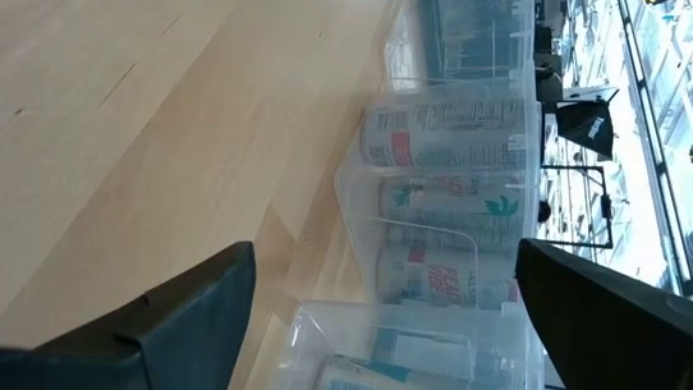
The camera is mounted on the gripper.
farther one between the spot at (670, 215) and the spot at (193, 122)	the spot at (670, 215)
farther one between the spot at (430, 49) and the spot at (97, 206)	the spot at (430, 49)
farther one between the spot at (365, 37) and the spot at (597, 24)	the spot at (597, 24)
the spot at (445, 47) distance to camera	49.8 centimeters
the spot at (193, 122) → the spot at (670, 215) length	416.0 centimeters
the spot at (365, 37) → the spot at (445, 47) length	15.5 centimeters
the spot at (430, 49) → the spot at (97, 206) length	45.8 centimeters
